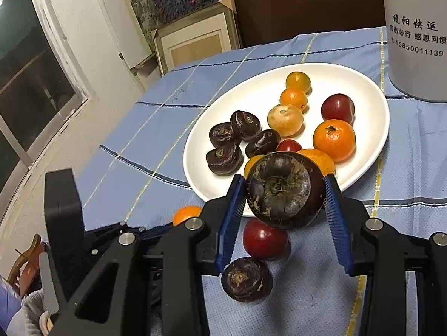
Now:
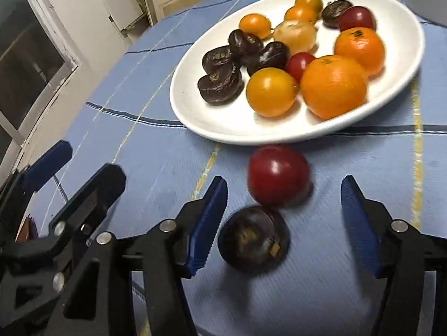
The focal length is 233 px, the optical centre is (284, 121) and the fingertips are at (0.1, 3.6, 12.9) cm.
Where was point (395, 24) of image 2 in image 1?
[370, 107]
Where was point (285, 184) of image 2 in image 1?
[269, 246]
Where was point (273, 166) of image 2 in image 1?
[261, 233]
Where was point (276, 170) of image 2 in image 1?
[263, 236]
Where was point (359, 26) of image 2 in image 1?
[336, 117]
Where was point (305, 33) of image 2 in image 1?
[293, 119]
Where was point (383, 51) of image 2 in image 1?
[353, 140]
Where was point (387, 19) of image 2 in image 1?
[364, 102]
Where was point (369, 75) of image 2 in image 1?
[339, 160]
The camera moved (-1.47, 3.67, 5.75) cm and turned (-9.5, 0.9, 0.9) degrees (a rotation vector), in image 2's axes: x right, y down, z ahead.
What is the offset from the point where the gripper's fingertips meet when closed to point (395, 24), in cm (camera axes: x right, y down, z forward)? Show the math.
In image 1: (370, 107)
Lens distortion: too large to triangulate
Estimated depth ≈ 20.2 cm
Right of the camera ≈ 11.2 cm
Down from the camera ≈ -9.8 cm
Offset = (right, down, depth) - fingertips = (11.2, -9.8, 20.2) - (0.1, 3.6, 12.9) = (11.1, -13.4, 7.3) cm
If I closed now, would that point be between the fingertips? no
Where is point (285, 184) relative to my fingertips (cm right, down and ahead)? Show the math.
In image 1: (269, 246)
Lens distortion: too large to triangulate
Estimated depth ≈ 12.3 cm
Right of the camera = (x - centre x) × depth / focal length = (285 - 284) × 12.3 / 233 = 0.1 cm
Down from the camera = (y - centre y) × depth / focal length = (184 - 121) × 12.3 / 233 = 3.3 cm
Offset = (right, down, depth) - fingertips = (0.1, 3.3, 12.3) - (0.1, 3.6, 12.9) = (0.0, -0.3, -0.6) cm
If I closed now, would that point be between the fingertips? yes
